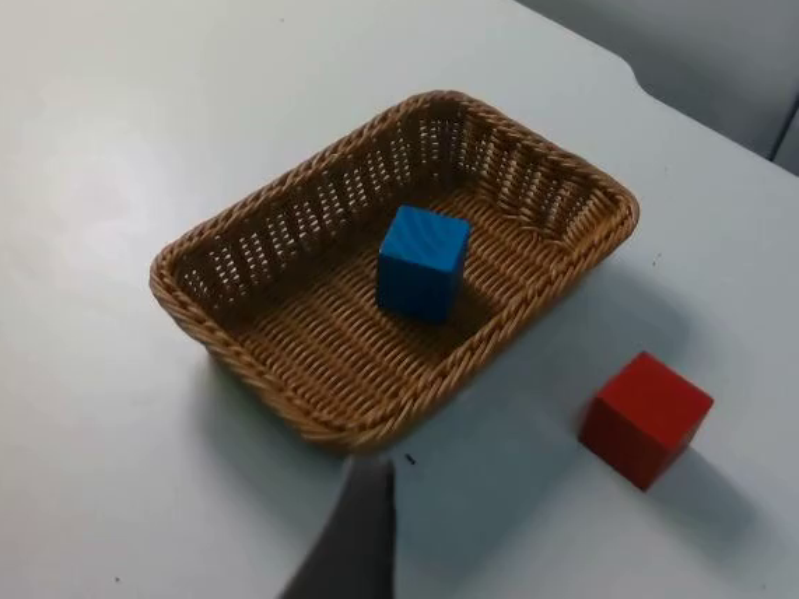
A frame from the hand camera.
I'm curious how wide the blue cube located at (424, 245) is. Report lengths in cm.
5.4 cm
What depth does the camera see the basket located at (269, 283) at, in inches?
23.2 in
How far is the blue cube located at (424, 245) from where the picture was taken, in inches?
21.5 in
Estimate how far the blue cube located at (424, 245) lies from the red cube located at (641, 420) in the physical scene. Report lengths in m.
0.167 m
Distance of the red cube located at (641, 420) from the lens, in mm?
477 mm
